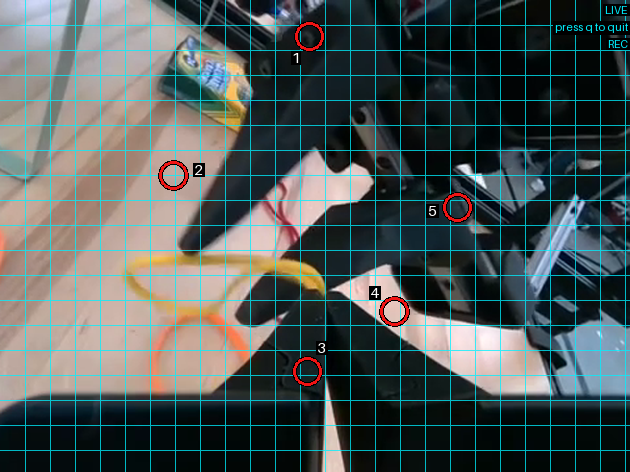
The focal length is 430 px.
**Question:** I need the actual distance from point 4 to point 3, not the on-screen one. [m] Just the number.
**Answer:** 0.318

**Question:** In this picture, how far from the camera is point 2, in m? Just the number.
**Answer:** 0.314

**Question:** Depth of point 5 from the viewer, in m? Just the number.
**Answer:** 0.141

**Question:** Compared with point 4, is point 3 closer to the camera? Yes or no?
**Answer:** yes

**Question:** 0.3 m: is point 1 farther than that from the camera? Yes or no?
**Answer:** no

